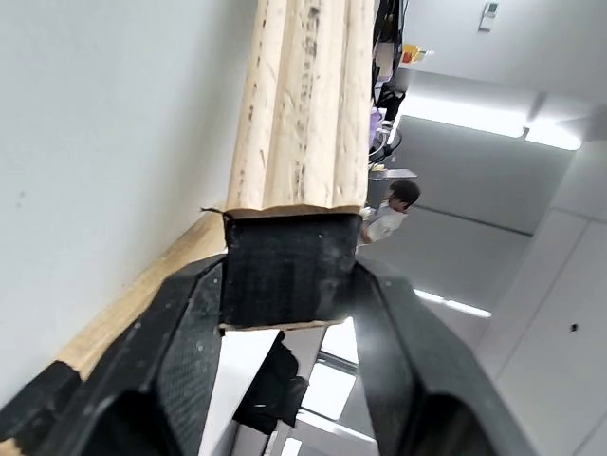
Depth-wise, the point at x=184, y=131 or the point at x=365, y=370: which comes first?
=> the point at x=365, y=370
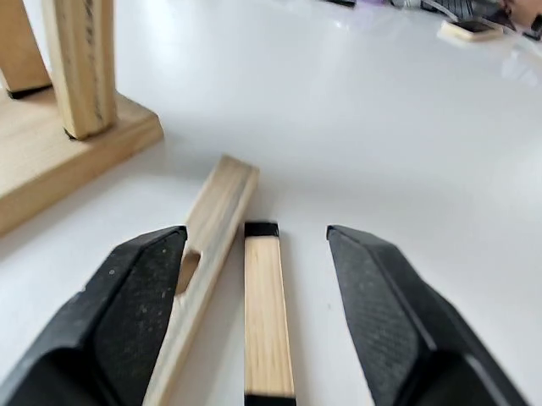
Depth-wise, the point at x=25, y=28 or the point at x=137, y=242: which comes first?
=> the point at x=137, y=242
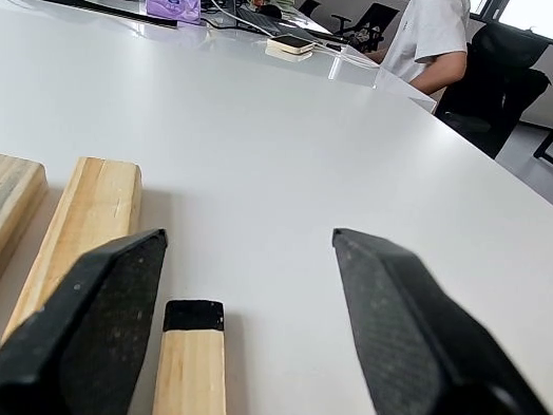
Depth-wise, the point at x=211, y=403 or the point at x=54, y=250: which comes first?
=> the point at x=211, y=403
